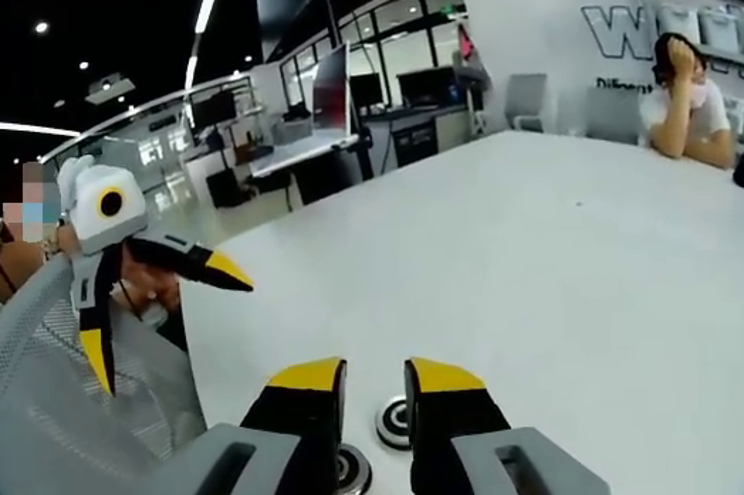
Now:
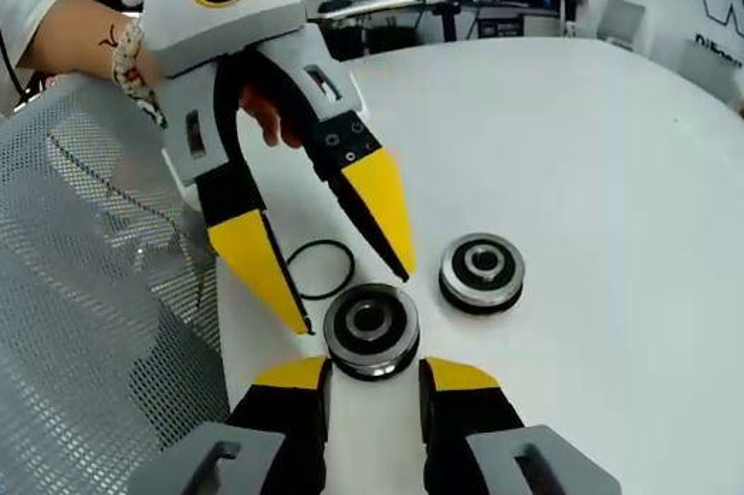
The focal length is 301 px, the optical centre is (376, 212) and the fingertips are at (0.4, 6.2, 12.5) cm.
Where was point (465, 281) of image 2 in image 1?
[394, 432]
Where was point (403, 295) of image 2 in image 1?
[353, 449]
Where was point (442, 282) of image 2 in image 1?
[380, 436]
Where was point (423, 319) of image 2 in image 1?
[371, 458]
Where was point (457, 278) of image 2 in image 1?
[390, 432]
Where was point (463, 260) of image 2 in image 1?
[390, 418]
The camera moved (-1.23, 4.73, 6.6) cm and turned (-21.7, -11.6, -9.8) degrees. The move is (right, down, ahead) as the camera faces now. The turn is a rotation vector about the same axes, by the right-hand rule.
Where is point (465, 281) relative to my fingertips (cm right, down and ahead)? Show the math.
In image 1: (394, 432)
Lens distortion: too large to triangulate
Estimated depth ≈ 13.2 cm
Right of the camera ≈ 4.1 cm
Down from the camera ≈ 3.2 cm
From the fingertips = (right, down, depth) − fingertips = (4.1, 3.2, 13.2) − (0.4, 6.2, 12.5) = (3.7, -3.0, 0.7) cm
Between the fingers? no
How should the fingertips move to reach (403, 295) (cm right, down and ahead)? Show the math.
In image 1: (353, 449)
Lens distortion: too large to triangulate
Estimated depth ≈ 13.2 cm
Right of the camera ≈ 1.3 cm
Down from the camera ≈ 3.8 cm
From the fingertips = (right, down, depth) − fingertips = (1.3, 3.8, 13.2) − (0.4, 6.2, 12.5) = (0.9, -2.4, 0.7) cm
Between the fingers? no
